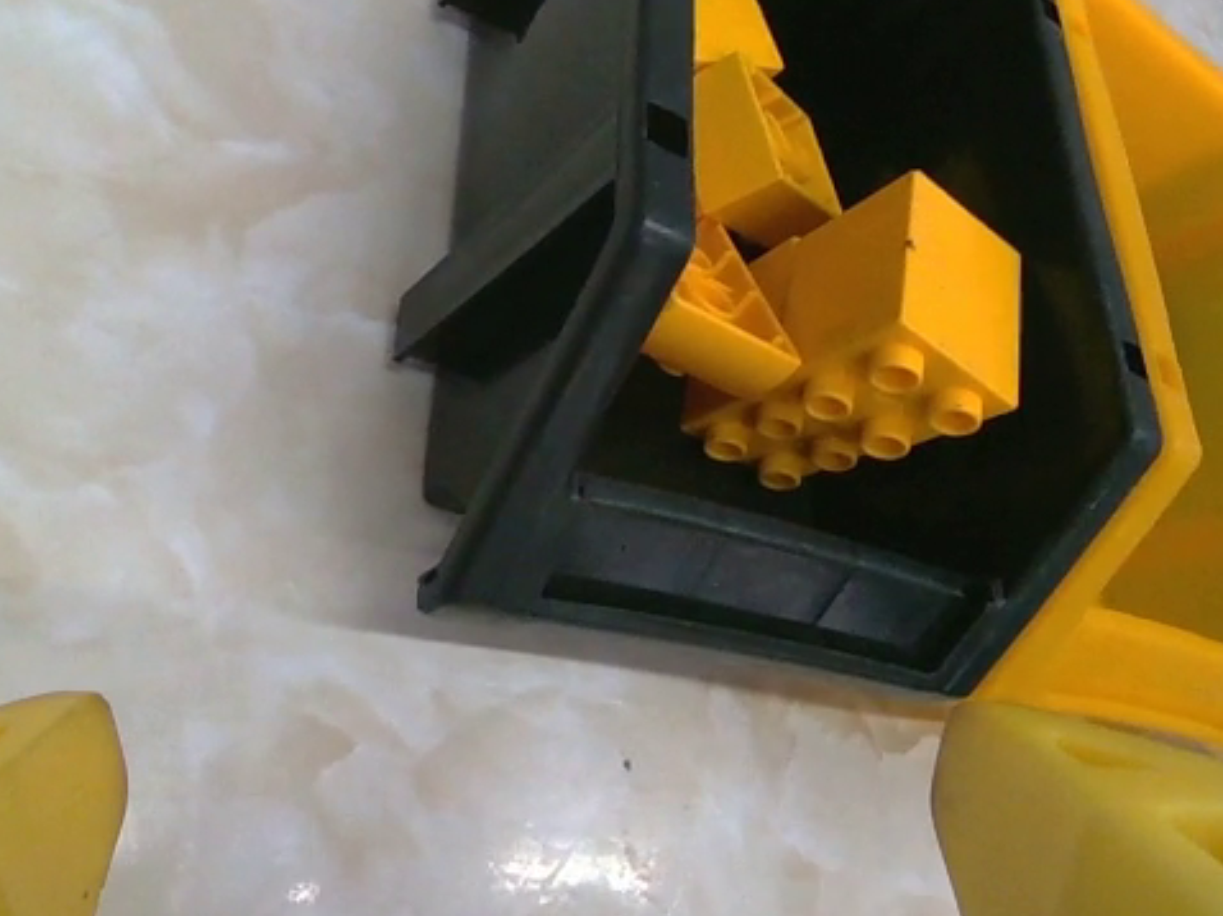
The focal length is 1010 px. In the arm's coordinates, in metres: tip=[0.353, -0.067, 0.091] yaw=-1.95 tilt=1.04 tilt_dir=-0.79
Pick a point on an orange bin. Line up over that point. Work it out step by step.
Orange bin: pixel (1206, 551)
Spot straight below the gripper: (240, 797)
Gap right in the picture ≈ 0.248 m
Gap up in the picture ≈ 0.071 m
Picture right, in the arm's axes = (cos(yaw), sin(yaw)) = (cos(-1.95), sin(-1.95)) = (-0.370, -0.929)
Picture up, in the arm's axes = (-sin(yaw), cos(yaw)) = (0.929, -0.370)
Move = gap right × picture right + gap up × picture up = 0.248 × (-0.370, -0.929) + 0.071 × (0.929, -0.370) = (-0.026, -0.257) m
Goal = tip + move = (0.353, -0.067) + (-0.026, -0.257) = (0.327, -0.324) m
Length of the move = √((-0.026)² + (-0.257)²) = 0.258 m
Lined up to begin with (within 0.02 m)? 0.258 ≥ 0.02, so no
